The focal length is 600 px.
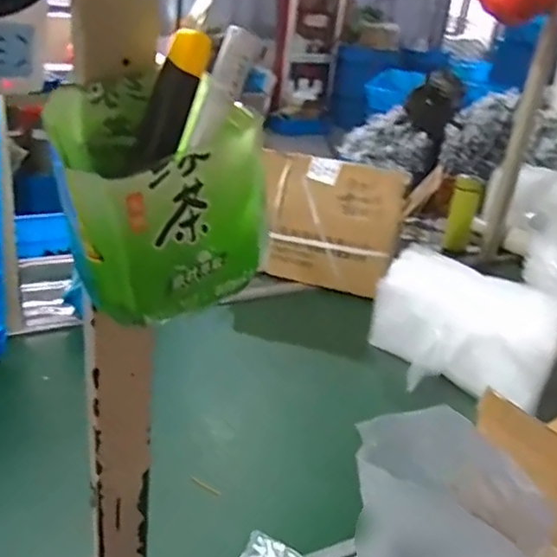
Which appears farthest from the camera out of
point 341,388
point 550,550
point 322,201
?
point 322,201

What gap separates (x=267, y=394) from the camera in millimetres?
1054

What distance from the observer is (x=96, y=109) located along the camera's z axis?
0.303 m

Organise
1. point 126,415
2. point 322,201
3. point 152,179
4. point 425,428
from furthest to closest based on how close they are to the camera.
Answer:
point 322,201
point 425,428
point 126,415
point 152,179

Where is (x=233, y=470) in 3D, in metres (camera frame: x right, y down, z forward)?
(-0.076, 0.329, 1.000)

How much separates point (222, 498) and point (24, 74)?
2.624 ft

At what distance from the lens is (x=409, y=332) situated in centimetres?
109.3

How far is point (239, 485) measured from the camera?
3.262ft

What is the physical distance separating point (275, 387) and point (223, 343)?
123 millimetres

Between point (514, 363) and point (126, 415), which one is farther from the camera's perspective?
point (514, 363)

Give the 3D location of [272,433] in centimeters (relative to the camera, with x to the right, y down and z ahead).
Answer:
(-1.0, 27.0, 102.6)

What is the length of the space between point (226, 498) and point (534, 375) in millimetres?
527

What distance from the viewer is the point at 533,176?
176.1 cm

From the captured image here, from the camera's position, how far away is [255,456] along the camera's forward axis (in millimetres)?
1011

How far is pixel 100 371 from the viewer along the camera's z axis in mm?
375

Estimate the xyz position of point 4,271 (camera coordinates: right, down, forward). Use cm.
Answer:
(-43.7, -1.2, 92.1)

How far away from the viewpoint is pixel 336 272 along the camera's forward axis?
1.321 m

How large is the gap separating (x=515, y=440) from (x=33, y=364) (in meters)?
0.728

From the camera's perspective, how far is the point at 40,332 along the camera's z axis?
1.043 metres

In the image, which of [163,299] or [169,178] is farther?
[163,299]

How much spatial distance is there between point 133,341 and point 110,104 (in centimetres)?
15.0

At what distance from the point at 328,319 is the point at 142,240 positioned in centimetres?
105.6

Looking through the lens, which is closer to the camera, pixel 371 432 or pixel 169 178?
pixel 169 178
